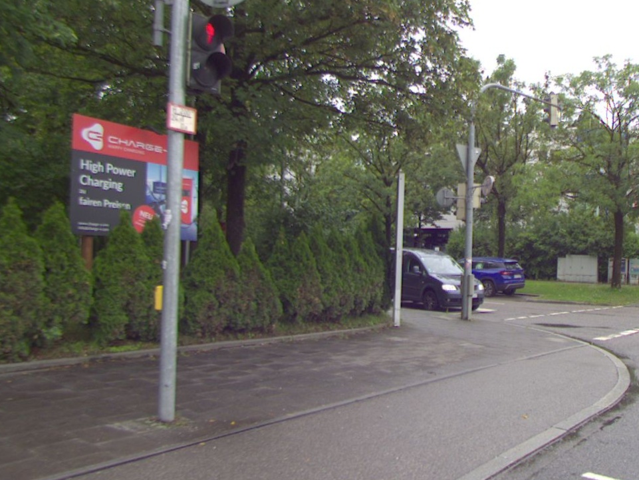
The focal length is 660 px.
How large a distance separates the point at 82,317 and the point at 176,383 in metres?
1.65

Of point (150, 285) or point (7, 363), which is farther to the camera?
point (150, 285)

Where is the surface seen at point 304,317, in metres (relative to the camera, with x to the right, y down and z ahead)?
(-0.22, 1.19, 10.56)

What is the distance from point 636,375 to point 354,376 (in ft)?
12.7

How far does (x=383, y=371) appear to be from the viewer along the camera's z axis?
7597 mm

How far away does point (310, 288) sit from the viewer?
10257 millimetres

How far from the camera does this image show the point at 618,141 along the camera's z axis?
26.8 m

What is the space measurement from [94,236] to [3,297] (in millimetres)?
2083

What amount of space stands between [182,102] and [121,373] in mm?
2922

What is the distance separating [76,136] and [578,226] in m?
36.7

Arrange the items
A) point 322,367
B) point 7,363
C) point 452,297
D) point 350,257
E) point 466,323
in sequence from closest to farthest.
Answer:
1. point 7,363
2. point 322,367
3. point 350,257
4. point 466,323
5. point 452,297

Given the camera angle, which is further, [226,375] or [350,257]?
[350,257]

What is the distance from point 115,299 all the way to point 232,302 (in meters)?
1.66

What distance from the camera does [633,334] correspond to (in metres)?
12.9

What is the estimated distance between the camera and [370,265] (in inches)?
465

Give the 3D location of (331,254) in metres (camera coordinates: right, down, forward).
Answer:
(0.22, 0.23, 10.81)

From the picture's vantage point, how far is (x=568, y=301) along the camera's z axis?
2378 centimetres

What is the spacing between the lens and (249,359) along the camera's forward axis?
8.09 metres

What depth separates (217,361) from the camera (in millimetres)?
7837

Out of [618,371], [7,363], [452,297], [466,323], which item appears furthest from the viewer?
[452,297]

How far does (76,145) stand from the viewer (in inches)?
339

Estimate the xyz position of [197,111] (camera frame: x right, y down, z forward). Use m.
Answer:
(-0.95, -0.99, 5.57)

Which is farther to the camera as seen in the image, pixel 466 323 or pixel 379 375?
pixel 466 323
